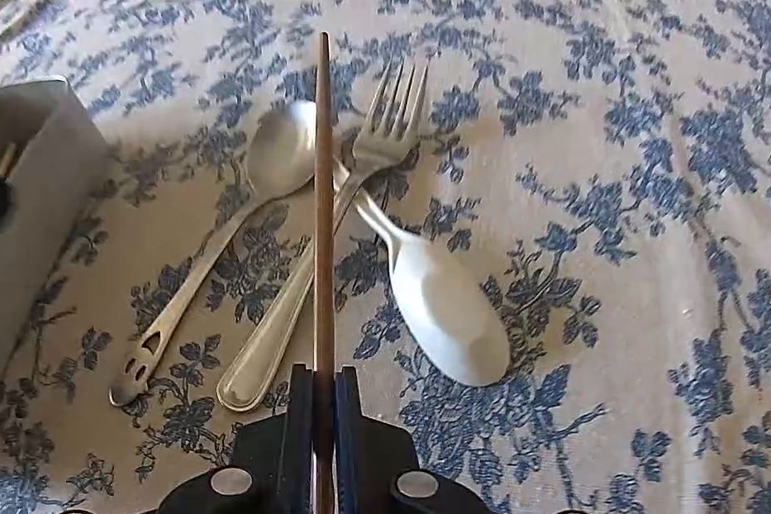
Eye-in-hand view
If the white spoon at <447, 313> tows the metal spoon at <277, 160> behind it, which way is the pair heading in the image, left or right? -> right
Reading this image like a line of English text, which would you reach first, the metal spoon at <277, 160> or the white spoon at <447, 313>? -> the metal spoon
